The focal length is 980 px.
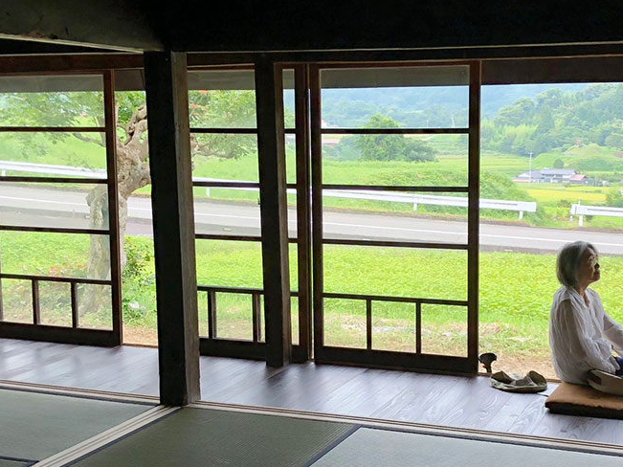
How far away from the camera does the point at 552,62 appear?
6.24 m

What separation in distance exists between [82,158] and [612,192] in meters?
6.17

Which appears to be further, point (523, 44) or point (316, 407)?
point (316, 407)

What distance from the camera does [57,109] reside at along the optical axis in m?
7.76

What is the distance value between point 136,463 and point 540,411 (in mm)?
2366

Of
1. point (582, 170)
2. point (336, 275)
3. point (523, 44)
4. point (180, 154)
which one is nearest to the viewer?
point (523, 44)

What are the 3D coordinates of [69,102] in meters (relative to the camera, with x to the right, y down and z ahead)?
(-1.88, -1.01, 7.71)

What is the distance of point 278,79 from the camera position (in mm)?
6830

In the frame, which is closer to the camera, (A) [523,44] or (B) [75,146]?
(A) [523,44]

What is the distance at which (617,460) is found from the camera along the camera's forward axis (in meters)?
4.77

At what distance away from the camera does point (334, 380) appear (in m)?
6.44

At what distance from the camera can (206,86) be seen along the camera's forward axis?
281 inches

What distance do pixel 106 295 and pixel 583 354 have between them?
3714 mm

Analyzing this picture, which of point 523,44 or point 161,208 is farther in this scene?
point 161,208

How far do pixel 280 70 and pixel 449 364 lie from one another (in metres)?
2.34

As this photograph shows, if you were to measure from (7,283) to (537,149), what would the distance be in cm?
600

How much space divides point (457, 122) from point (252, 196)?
5.11ft

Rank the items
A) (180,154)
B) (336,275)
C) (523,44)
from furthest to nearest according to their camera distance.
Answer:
1. (336,275)
2. (180,154)
3. (523,44)

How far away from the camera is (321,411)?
5.66 meters

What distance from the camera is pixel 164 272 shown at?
5.80m

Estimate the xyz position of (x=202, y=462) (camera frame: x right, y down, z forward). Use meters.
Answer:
(-0.54, 1.13, 4.83)

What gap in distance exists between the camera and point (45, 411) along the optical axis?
572cm

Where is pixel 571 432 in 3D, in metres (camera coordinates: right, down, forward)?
(1.43, 1.09, 5.27)
